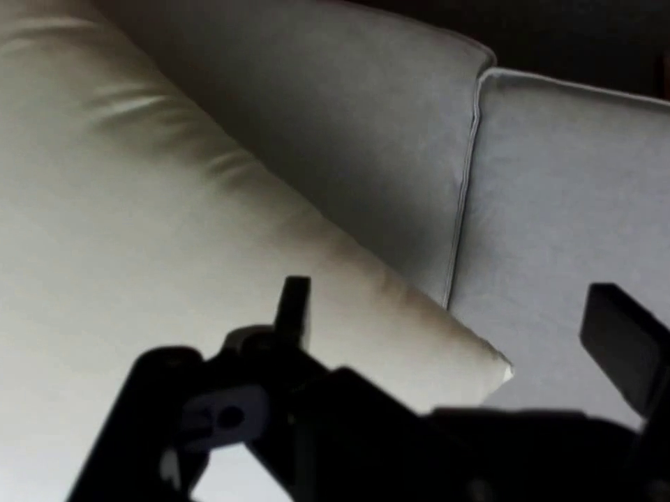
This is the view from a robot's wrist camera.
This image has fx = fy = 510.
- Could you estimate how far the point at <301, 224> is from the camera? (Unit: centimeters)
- 25.5cm.
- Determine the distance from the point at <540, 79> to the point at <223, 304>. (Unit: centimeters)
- 31.8cm.
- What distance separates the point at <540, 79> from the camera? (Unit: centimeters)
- 40.7cm.
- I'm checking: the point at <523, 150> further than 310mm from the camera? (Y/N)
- Y.
